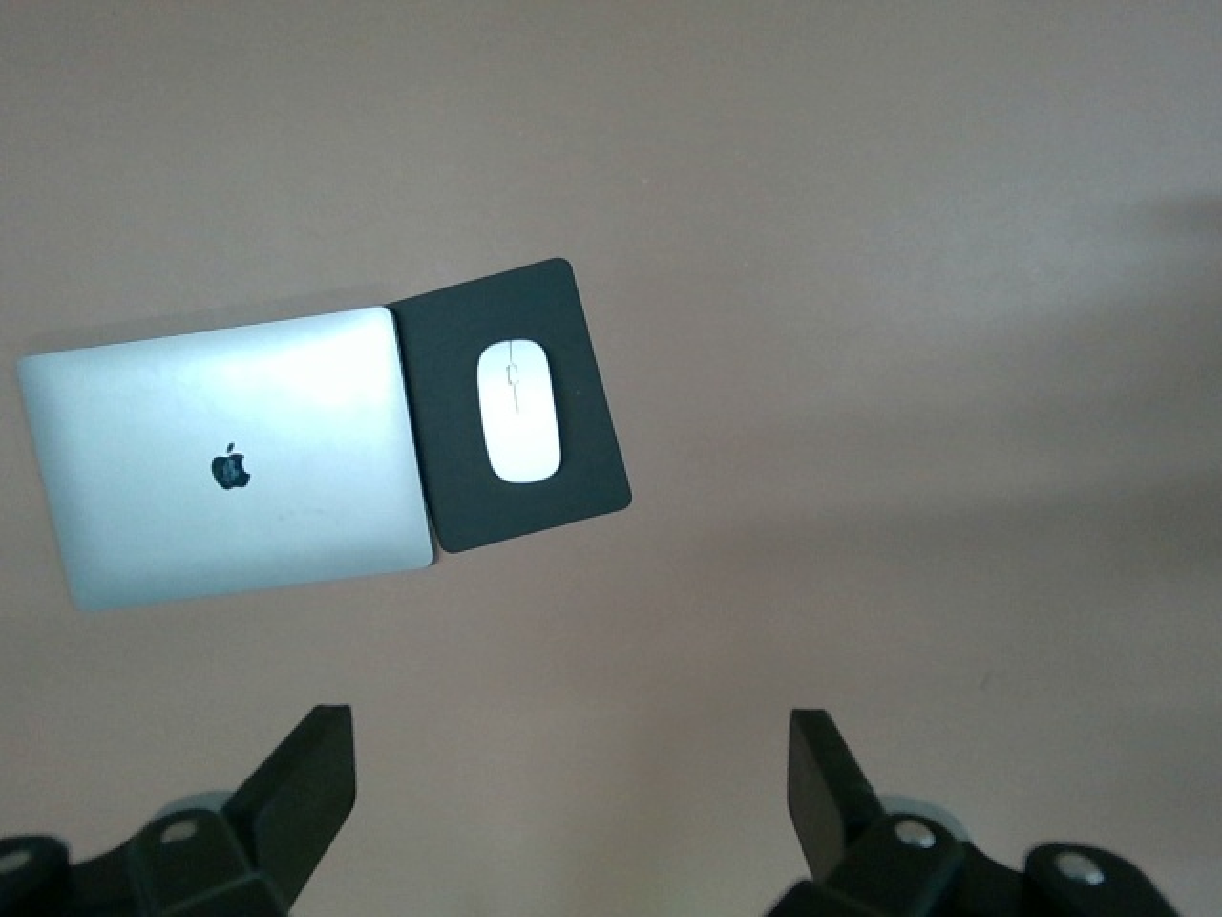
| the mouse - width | 6 cm |
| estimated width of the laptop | 21 cm |
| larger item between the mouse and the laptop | the laptop |
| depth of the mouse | 58 cm |
